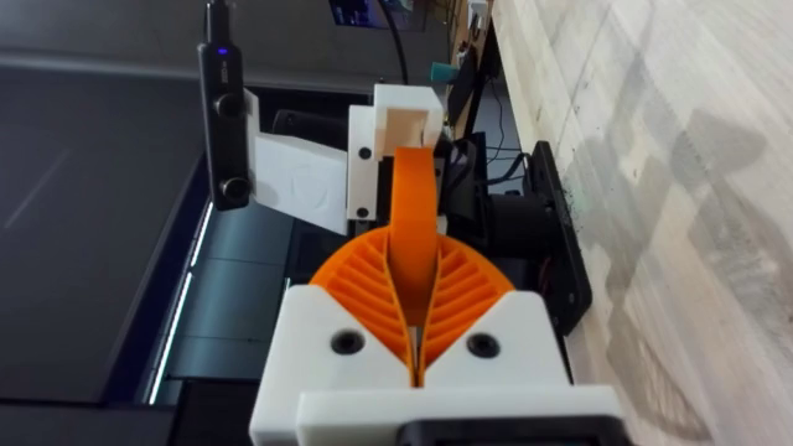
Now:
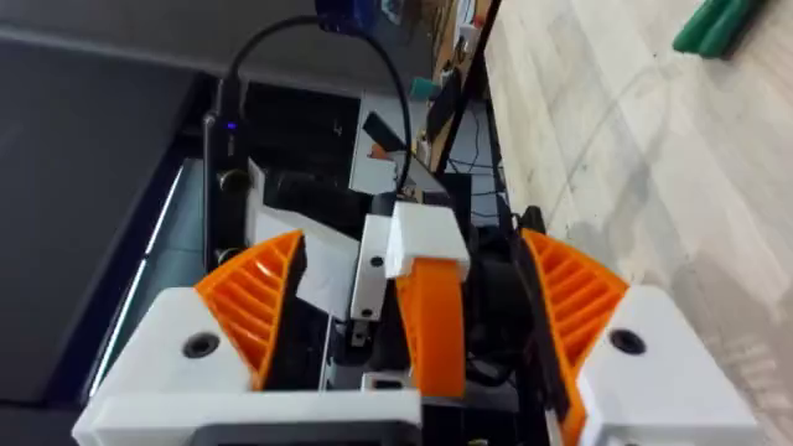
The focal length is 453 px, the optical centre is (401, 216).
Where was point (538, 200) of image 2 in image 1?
[546, 134]
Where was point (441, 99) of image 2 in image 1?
[460, 81]
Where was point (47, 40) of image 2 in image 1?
[90, 67]
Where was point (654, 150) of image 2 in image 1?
[646, 38]
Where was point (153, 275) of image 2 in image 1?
[199, 286]
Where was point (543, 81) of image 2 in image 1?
[544, 16]
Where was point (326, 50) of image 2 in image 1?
[347, 51]
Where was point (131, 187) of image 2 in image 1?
[172, 198]
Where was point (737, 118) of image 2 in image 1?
out of view
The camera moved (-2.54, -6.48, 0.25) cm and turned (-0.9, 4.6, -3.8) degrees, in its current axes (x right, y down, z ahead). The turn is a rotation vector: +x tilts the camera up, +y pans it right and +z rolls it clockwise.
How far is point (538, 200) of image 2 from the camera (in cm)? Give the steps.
Same point in image 1: (546, 134)
Lens distortion: small
Without the rotation = (546, 134) rotated by (0.9, -4.6, 3.8) degrees = (512, 137)
Disparity in y = 137 − 200 = -63 px
Pixels from centre = 137 − 216 = -79 px
Depth = (focal length × move down − pixels from centre × move ahead) ÷ disparity = (453 × (-6.48) − (-79) × 0.25) ÷ (-63) = (-2935.44 − (-19.75)) ÷ (-63) = -2915.69 ÷ (-63) = 46.3 cm
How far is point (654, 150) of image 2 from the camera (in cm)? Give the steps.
Same point in image 1: (646, 38)
Lens distortion: small
Without the rotation = (646, 38) rotated by (0.9, -4.6, 3.8) degrees = (613, 52)
Disparity in y = 52 − 150 = -98 px
Pixels from centre = 52 − 216 = -164 px
Depth = (focal length × move down − pixels from centre × move ahead) ÷ disparity = (453 × (-6.48) − (-164) × 0.25) ÷ (-98) = (-2935.44 − (-41)) ÷ (-98) = -2894.44 ÷ (-98) = 29.5 cm
